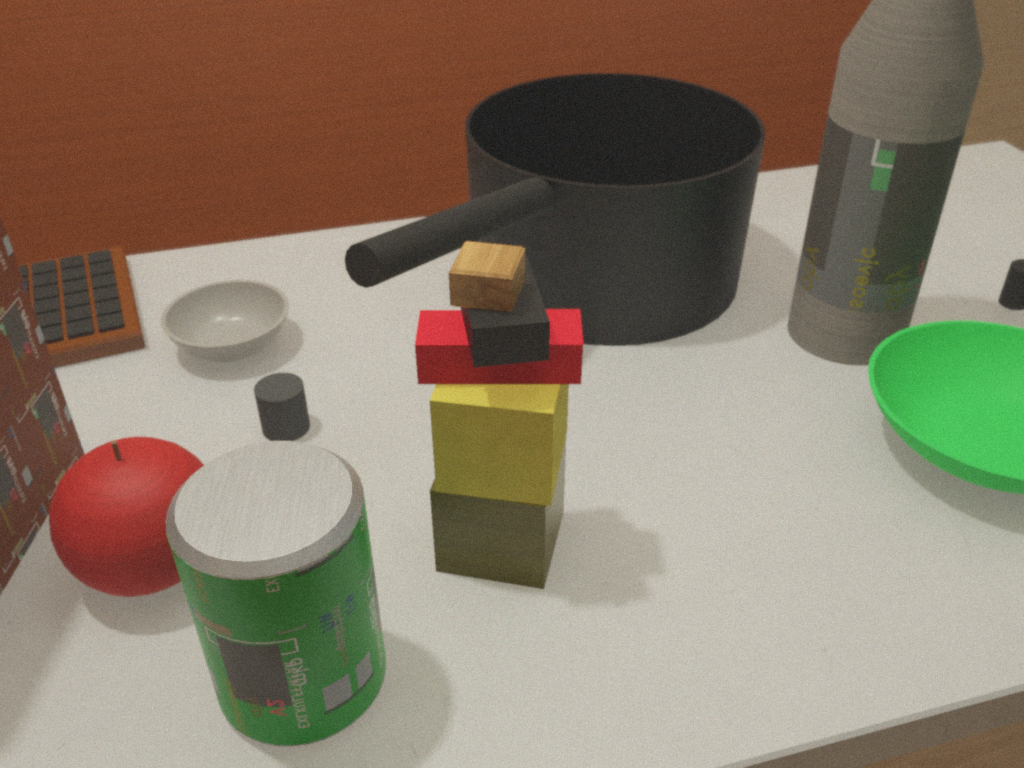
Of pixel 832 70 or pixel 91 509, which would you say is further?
pixel 832 70

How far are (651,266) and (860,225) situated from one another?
0.409ft

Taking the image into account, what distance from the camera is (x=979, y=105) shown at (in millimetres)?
2772

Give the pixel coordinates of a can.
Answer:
[281, 589]

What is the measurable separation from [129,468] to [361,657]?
0.142m

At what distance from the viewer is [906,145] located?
533 millimetres

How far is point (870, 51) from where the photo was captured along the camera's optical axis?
0.522 m

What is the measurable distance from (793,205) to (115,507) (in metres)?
0.593

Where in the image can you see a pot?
(596, 232)

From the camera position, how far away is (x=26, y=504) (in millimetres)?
493

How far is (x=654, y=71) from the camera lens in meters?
0.993

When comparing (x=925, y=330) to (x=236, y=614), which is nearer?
(x=236, y=614)

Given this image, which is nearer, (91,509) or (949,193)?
(91,509)

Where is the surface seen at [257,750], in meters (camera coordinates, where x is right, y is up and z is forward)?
(-0.106, -0.153, 0.404)

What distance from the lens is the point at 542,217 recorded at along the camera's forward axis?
0.597 metres

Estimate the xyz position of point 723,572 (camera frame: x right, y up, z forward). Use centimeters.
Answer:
(10.5, -9.4, 48.1)

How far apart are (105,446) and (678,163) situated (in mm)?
476

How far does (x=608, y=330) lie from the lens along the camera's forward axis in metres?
0.634

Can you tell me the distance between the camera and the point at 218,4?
33.28 inches
